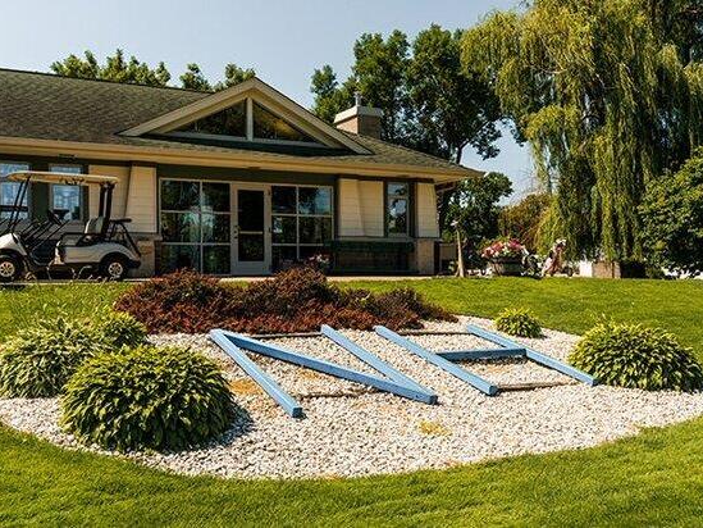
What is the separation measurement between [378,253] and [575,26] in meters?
8.11

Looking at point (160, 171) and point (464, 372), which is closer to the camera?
point (464, 372)

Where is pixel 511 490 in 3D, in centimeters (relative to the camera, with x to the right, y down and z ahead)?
(101, 143, 447)

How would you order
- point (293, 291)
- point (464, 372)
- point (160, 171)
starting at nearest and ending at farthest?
point (464, 372) → point (293, 291) → point (160, 171)

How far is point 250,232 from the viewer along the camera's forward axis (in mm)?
17393

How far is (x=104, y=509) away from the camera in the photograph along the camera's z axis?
3927mm

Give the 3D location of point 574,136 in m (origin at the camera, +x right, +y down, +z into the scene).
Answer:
(6.12, -3.50, 19.40)

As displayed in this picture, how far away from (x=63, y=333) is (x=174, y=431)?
7.35 feet

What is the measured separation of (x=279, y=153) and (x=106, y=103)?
15.7 ft

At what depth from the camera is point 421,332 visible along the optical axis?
9.13 meters

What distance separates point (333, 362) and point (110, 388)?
286 centimetres

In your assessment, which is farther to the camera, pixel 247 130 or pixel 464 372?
pixel 247 130

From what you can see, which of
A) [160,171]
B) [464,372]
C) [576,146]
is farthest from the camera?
[576,146]

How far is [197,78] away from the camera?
37.2 meters

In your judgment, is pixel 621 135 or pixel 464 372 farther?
pixel 621 135

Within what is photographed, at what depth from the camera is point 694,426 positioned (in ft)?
20.2

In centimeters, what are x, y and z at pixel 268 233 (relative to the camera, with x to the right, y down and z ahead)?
(-204, -74, 1754)

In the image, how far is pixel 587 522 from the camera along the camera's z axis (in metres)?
4.00

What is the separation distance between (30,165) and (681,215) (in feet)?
49.0

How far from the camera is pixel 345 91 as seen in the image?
140ft

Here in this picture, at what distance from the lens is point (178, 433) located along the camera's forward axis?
197 inches

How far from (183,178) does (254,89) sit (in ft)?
9.30

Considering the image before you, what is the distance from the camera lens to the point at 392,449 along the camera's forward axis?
5.27 metres
